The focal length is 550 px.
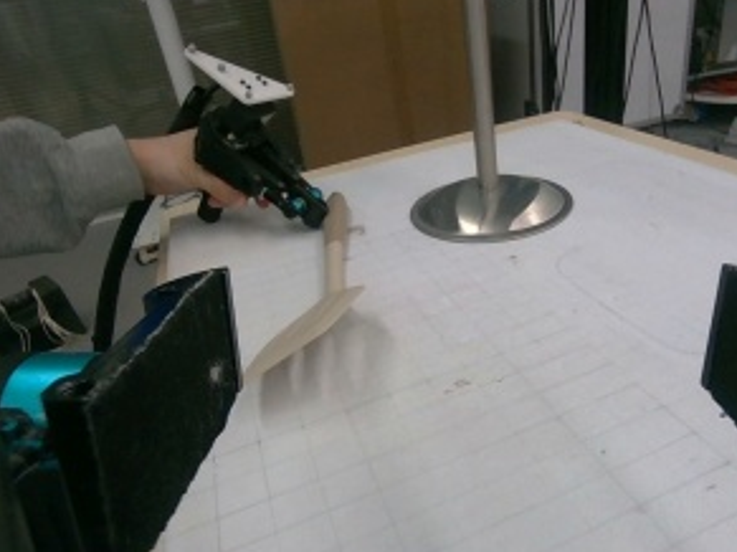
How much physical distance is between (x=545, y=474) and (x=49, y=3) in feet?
10.10

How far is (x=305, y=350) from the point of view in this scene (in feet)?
1.16

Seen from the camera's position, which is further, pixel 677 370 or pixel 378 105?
pixel 378 105

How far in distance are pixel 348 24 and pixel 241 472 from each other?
1.82 metres

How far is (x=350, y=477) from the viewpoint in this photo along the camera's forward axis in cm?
25.6

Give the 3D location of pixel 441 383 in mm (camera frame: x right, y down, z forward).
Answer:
(41, 59, 302)

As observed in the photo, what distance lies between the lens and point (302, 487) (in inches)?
10.10

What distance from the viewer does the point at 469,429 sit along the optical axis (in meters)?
0.27

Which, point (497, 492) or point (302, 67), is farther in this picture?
point (302, 67)

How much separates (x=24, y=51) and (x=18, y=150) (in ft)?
8.84

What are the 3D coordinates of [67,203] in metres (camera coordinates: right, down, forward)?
(-0.254, -0.061, 0.486)

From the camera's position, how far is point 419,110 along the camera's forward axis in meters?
1.97

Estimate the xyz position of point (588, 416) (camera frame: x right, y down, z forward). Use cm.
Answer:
(10.8, 6.9, 26.1)

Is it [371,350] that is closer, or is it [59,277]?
[371,350]

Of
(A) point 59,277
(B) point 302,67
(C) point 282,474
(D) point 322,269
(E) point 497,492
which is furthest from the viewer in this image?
(A) point 59,277

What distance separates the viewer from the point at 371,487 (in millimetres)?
249

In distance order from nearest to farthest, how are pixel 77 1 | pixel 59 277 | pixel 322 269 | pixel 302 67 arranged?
1. pixel 322 269
2. pixel 302 67
3. pixel 59 277
4. pixel 77 1

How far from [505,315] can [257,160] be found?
291mm

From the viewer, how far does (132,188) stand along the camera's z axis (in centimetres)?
51.8

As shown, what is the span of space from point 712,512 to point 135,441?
225 mm

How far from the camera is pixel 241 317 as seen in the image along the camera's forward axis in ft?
1.33

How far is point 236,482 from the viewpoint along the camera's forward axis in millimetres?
267

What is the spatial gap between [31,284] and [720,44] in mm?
3267
